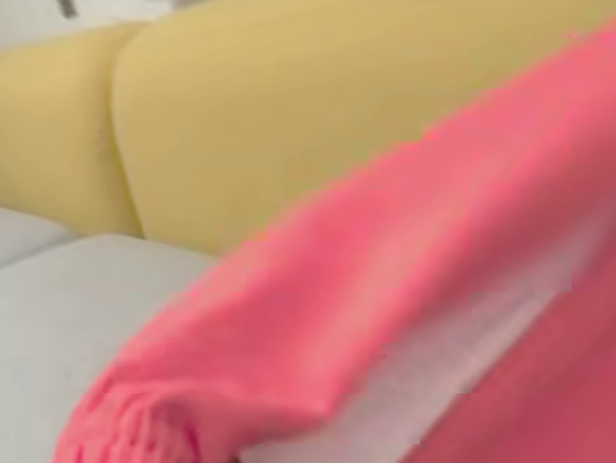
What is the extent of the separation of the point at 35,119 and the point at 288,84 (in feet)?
2.717

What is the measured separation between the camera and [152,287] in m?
1.036

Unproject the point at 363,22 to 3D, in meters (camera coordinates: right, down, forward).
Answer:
(0.056, -0.224, 0.939)

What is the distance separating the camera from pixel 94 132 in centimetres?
148.1

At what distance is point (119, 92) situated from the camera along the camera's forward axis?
1.396 meters

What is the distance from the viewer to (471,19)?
820mm

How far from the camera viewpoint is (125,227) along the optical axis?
4.944 ft

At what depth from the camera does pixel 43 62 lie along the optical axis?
64.47 inches

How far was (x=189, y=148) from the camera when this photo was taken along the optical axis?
1256 millimetres

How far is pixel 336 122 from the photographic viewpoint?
3.197ft

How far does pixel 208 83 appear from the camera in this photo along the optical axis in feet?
3.846

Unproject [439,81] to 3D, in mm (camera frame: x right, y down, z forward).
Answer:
(125, -143, 844)

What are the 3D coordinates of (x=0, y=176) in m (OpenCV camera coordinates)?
(-0.779, -0.148, 1.946)
